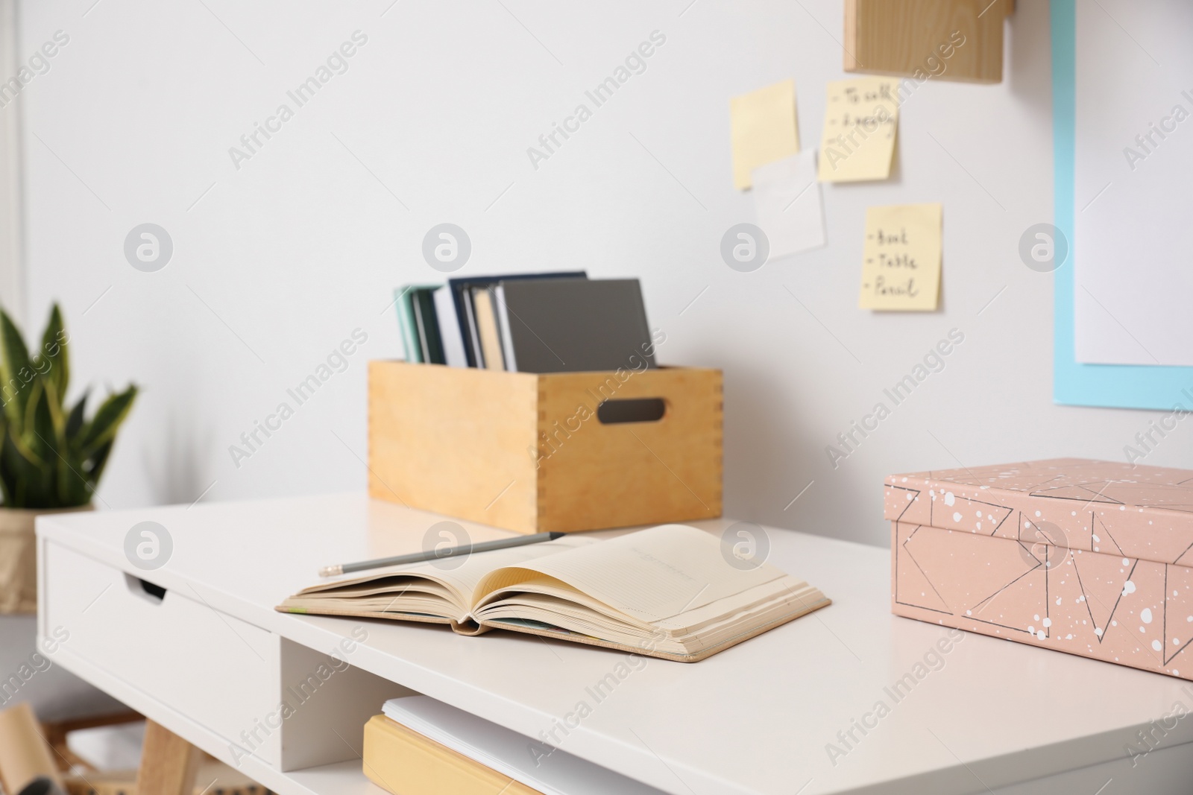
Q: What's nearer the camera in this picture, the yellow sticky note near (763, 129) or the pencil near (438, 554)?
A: Pretty sure it's the pencil.
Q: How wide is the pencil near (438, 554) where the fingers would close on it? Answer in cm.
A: 0.6 cm or so.
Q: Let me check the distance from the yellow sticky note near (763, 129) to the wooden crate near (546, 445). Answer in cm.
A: 31.2 cm or so.
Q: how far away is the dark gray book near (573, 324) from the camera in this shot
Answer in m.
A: About 1.203 m from the camera.
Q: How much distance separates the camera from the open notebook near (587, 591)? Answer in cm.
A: About 87.8 cm.
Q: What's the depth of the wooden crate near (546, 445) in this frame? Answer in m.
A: Depth: 1.134 m.
